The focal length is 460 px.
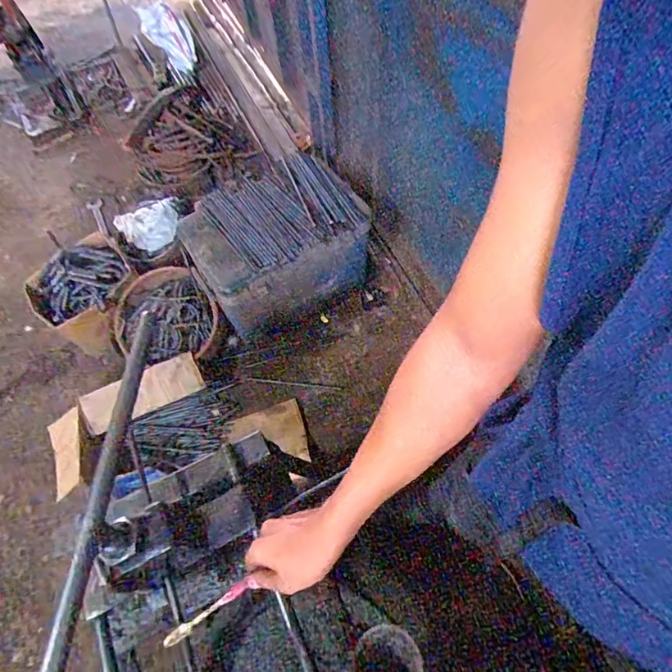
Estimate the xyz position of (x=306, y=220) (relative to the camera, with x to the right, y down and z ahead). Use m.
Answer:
(-0.083, -0.335, 1.335)

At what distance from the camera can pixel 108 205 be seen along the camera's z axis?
6.672ft

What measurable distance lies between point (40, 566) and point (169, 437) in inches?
19.39

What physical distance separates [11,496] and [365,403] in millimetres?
1103

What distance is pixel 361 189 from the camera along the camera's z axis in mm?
1350

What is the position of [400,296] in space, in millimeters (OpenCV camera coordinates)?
(217, -134, 1550)

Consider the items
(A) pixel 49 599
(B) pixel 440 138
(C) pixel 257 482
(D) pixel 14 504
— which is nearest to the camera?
(C) pixel 257 482

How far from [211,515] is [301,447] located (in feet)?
2.487

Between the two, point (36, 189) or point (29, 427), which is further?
point (36, 189)

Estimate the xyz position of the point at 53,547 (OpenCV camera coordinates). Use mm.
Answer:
(-809, 607, 1363)

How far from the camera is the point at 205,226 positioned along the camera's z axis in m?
1.325

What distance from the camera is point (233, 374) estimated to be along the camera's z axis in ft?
4.729

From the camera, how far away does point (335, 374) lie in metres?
1.523

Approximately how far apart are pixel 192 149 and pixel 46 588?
1601 mm

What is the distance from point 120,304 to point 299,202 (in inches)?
25.49

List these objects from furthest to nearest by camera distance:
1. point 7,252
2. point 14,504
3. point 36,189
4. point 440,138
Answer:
1. point 36,189
2. point 7,252
3. point 14,504
4. point 440,138

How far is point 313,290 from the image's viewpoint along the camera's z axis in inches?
55.42

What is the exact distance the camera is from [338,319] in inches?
59.71

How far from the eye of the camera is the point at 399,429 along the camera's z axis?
41.8 cm

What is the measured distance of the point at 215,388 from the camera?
1.422 m

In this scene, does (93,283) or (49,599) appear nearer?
(49,599)

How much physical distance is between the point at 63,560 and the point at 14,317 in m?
0.929
